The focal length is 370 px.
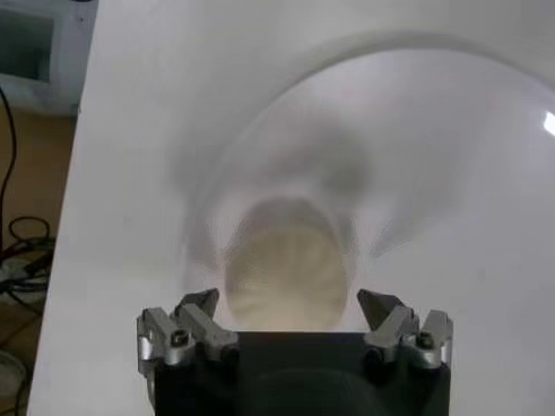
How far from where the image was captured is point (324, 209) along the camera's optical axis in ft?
0.853

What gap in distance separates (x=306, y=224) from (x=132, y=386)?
6.82 inches

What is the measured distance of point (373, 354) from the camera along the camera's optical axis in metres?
0.151

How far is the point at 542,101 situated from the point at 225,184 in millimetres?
213

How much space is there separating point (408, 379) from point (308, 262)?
0.290ft

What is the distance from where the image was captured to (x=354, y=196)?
26.0 centimetres

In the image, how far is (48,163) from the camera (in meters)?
0.947

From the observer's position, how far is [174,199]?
26.1 cm

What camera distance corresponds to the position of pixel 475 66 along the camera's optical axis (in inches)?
9.39

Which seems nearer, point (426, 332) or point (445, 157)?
point (426, 332)

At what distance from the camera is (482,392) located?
10.82 inches

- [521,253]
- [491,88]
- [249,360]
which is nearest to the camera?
[249,360]

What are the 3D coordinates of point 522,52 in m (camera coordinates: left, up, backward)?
(-0.176, 0.112, -0.267)

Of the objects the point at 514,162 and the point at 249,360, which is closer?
the point at 249,360

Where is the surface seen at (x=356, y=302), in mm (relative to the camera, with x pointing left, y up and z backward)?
(-57, -68, -267)

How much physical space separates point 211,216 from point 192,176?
3.8 cm

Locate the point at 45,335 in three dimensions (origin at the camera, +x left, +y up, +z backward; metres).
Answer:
(0.167, -0.091, -0.261)

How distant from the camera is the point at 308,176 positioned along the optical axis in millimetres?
255

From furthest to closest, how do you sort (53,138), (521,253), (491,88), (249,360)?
1. (53,138)
2. (521,253)
3. (491,88)
4. (249,360)

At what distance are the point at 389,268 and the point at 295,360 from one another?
140 millimetres

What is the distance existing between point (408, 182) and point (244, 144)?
11.8 cm

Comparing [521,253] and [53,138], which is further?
[53,138]

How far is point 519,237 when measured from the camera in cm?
26.7
